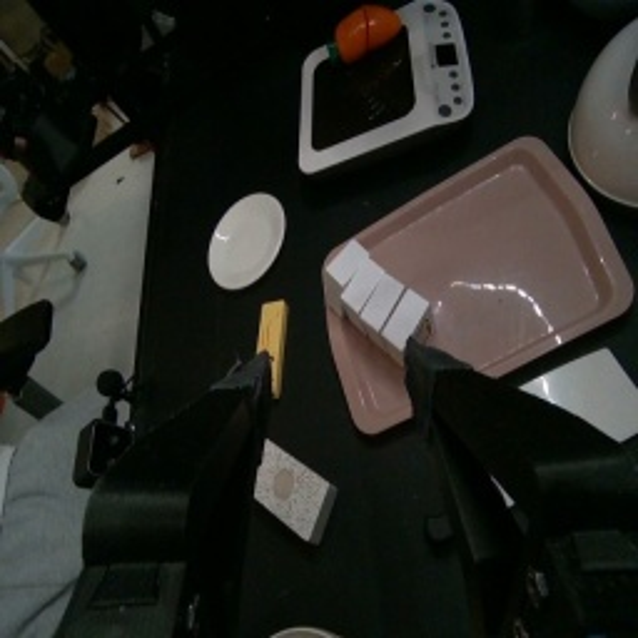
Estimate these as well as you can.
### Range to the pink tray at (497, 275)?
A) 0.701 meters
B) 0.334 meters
B) 0.334 meters

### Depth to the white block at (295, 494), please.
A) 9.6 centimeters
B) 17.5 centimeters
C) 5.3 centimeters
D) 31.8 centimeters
D) 31.8 centimeters

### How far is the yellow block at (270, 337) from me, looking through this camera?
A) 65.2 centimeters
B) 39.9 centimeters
B) 39.9 centimeters

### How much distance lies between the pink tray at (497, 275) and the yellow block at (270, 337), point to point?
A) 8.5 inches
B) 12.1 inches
A) 8.5 inches

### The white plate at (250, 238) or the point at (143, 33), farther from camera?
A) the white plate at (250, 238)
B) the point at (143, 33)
B) the point at (143, 33)

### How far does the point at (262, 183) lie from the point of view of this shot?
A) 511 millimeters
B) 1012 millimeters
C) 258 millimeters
A) 511 millimeters

